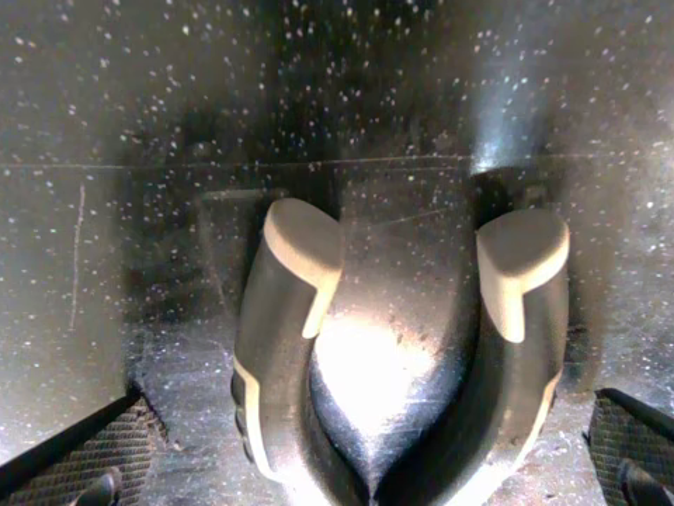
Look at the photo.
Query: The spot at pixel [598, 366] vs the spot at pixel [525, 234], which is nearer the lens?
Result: the spot at pixel [525, 234]
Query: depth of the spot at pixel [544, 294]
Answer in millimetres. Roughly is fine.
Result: roughly 73 mm
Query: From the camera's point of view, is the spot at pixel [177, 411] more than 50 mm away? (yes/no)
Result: yes
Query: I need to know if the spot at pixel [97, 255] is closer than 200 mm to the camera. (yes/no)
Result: yes
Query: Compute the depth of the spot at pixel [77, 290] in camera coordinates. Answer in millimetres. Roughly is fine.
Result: roughly 91 mm
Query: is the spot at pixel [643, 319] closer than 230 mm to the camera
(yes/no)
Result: yes
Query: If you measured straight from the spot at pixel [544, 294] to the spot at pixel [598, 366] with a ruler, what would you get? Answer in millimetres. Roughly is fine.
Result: roughly 40 mm
